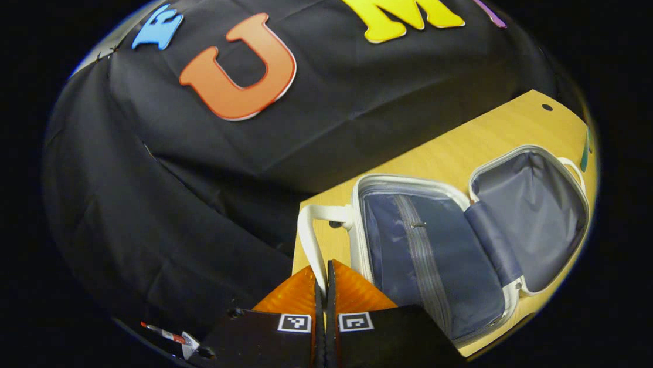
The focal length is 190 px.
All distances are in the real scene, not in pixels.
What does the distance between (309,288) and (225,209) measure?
0.59 metres

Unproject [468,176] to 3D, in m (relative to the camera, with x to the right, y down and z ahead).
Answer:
(0.303, -0.018, 0.319)

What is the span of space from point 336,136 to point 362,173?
0.458 ft

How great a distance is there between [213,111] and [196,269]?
0.54m

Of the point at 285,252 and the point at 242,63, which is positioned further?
the point at 285,252

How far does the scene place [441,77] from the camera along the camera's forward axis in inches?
12.87

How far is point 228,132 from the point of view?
42.9 cm

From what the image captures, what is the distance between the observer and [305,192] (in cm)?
54.7

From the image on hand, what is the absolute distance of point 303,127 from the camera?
16.81 inches

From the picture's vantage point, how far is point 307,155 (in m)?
0.47

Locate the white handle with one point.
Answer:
(306, 229)

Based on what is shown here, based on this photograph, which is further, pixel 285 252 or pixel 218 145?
pixel 285 252

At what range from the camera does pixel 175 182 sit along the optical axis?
47.2cm

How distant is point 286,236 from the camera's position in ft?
2.16

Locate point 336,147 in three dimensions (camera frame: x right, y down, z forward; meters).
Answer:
(0.024, -0.104, 0.458)

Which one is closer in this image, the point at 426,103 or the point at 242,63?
the point at 242,63

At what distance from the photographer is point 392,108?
0.39 meters

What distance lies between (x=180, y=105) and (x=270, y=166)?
35.1 cm
